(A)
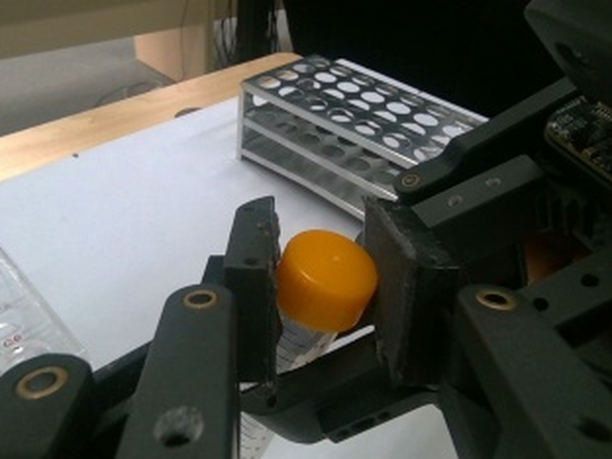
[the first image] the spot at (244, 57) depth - 149.5cm.
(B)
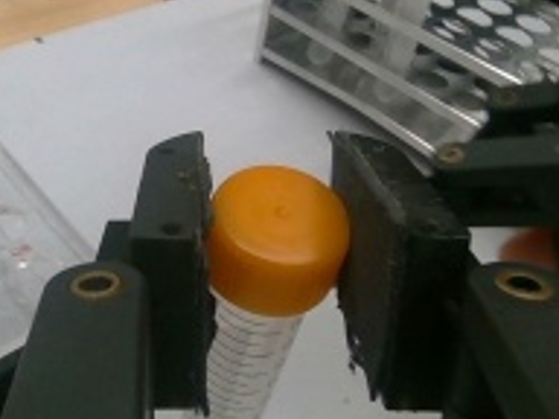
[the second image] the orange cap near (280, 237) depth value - 9.5cm.
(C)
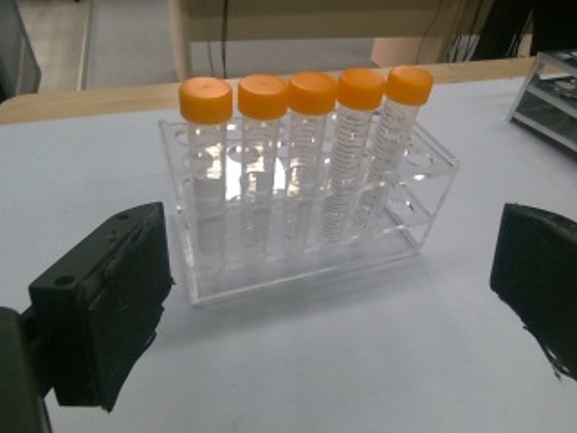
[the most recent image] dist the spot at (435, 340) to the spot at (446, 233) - 9.2cm.
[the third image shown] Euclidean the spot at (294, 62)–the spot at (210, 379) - 229.8cm.
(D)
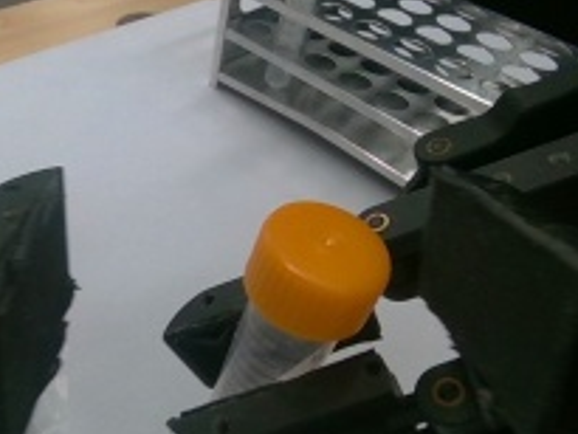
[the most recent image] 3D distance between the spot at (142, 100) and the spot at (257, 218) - 11.4cm.
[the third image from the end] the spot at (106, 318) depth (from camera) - 6.5cm.
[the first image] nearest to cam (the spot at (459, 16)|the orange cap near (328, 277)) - The orange cap near (328, 277).
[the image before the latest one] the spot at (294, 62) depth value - 226.9cm.
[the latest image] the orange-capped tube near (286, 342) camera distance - 9.8cm.
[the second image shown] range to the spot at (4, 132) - 31.8cm.
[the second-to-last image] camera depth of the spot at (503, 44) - 141.2cm.
